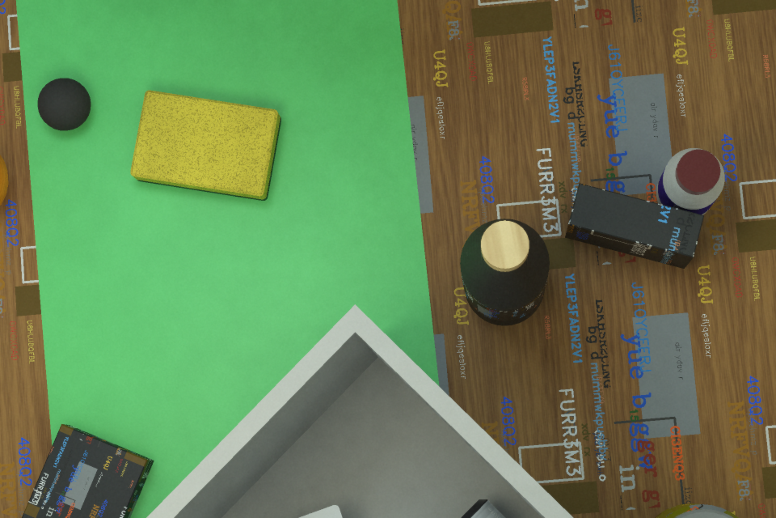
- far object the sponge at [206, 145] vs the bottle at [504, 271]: The sponge.
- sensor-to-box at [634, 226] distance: 4.3 feet.
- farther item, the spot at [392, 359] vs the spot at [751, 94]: The spot at [751, 94].
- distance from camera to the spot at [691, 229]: 4.3 feet.
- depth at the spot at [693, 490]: 4.4 feet.
